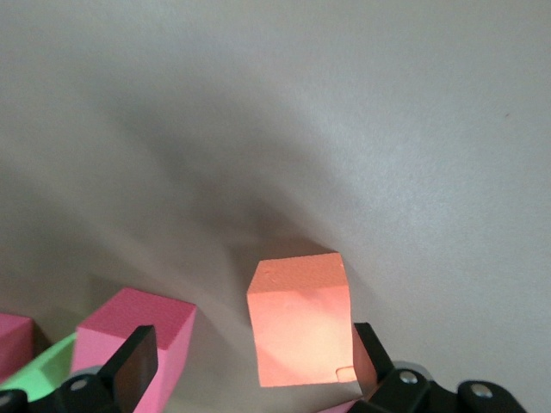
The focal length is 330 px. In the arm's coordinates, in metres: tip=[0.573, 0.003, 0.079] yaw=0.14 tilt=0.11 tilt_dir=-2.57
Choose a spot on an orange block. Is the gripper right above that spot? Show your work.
Orange block: at (299, 294)
Going straight down, the gripper lands at: (263, 303)
Error right in the image ≈ 0.021 m
Error up in the image ≈ 0.006 m
Image right, in the arm's axes = (cos(yaw), sin(yaw)) = (cos(0.14), sin(0.14)) = (0.990, 0.140)
Image up, in the arm's axes = (-sin(yaw), cos(yaw)) = (-0.140, 0.990)
Move = error right * image right + error up * image up = 0.021 * (0.990, 0.140) + 0.006 * (-0.140, 0.990) = (0.020, 0.009) m
Target = tip + move = (0.573, 0.003) + (0.020, 0.009) = (0.593, 0.012) m
Distance to move = sqrt(0.020^2 + 0.009^2) = 0.022 m
Lined up (within 0.02 m)? 0.022 >= 0.02, so no
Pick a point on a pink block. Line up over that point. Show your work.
Pink block: at (15, 327)
Going straight down, the gripper lands at: (263, 303)
Error right in the image ≈ -0.206 m
Error up in the image ≈ -0.049 m
Image right, in the arm's axes = (cos(yaw), sin(yaw)) = (cos(0.14), sin(0.14)) = (0.990, 0.140)
Image up, in the arm's axes = (-sin(yaw), cos(yaw)) = (-0.140, 0.990)
Move = error right * image right + error up * image up = -0.206 * (0.990, 0.140) + (-0.049) * (-0.140, 0.990) = (-0.197, -0.077) m
Target = tip + move = (0.573, 0.003) + (-0.197, -0.077) = (0.376, -0.074) m
Distance to move = sqrt((-0.197)^2 + (-0.077)^2) = 0.212 m
Lined up before the move (within 0.02 m)? 0.212 >= 0.02, so no
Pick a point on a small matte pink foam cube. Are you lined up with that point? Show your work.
Small matte pink foam cube: at (102, 333)
Going straight down, the gripper lands at: (263, 303)
Error right in the image ≈ -0.101 m
Error up in the image ≈ -0.023 m
Image right, in the arm's axes = (cos(yaw), sin(yaw)) = (cos(0.14), sin(0.14)) = (0.990, 0.140)
Image up, in the arm's axes = (-sin(yaw), cos(yaw)) = (-0.140, 0.990)
Move = error right * image right + error up * image up = -0.101 * (0.990, 0.140) + (-0.023) * (-0.140, 0.990) = (-0.097, -0.037) m
Target = tip + move = (0.573, 0.003) + (-0.097, -0.037) = (0.476, -0.034) m
Distance to move = sqrt((-0.097)^2 + (-0.037)^2) = 0.104 m
Lined up (within 0.02 m)? 0.104 >= 0.02, so no
